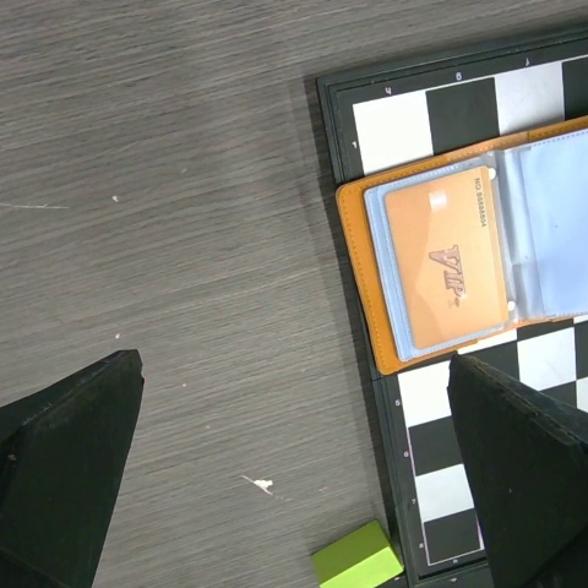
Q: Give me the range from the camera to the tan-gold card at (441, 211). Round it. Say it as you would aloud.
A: twenty-six centimetres
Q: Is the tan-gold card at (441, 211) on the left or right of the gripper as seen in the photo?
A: right
